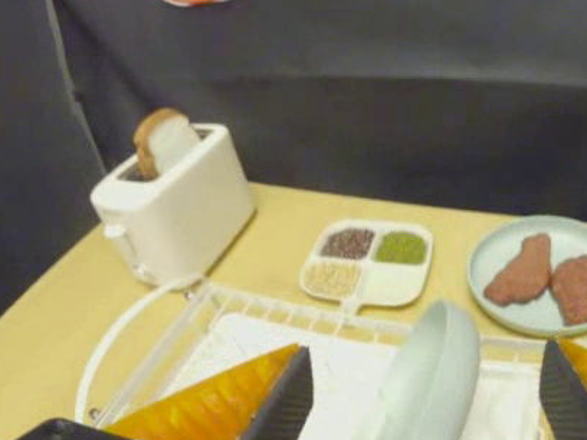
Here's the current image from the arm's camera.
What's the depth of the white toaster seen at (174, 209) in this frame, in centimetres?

56.2

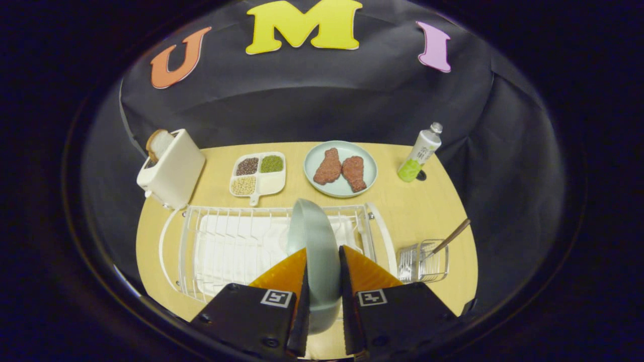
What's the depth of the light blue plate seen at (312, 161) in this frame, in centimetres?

48.0

